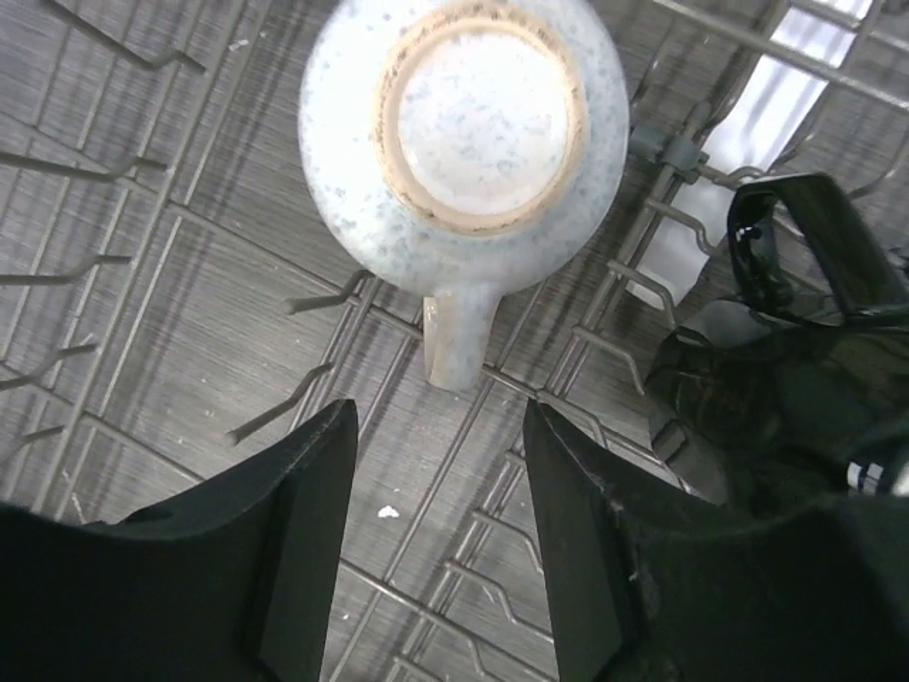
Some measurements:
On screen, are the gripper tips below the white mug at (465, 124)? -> yes
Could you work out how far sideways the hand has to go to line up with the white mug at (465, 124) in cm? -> 0.6 to the right
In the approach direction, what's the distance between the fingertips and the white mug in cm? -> 4.3
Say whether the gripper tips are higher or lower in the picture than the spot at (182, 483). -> higher
